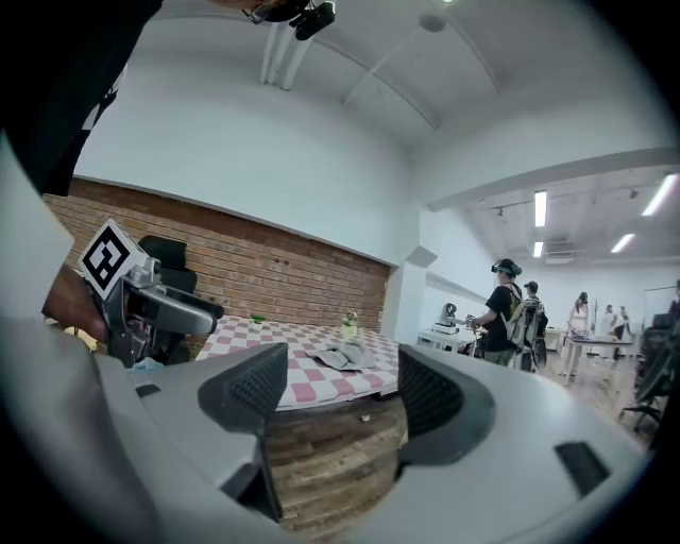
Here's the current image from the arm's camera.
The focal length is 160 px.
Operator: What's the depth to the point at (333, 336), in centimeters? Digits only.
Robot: 103.8
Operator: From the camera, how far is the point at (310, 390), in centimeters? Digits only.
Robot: 40.9
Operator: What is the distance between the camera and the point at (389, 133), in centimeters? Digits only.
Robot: 168.4
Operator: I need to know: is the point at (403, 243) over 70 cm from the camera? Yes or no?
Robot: Yes
